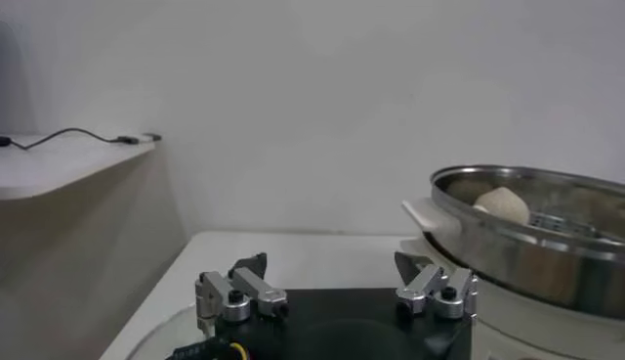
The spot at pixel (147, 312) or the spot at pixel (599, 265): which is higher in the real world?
It's the spot at pixel (599, 265).

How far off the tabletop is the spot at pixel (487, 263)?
Its height is 17.5 cm.

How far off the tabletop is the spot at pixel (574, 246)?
It's 21.9 cm up.

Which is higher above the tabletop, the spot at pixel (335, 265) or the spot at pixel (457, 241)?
The spot at pixel (457, 241) is higher.

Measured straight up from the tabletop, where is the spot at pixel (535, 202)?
It's 17.5 cm up.

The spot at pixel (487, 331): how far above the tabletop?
Its height is 9.2 cm.

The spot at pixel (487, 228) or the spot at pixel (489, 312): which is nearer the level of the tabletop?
The spot at pixel (489, 312) is lower.

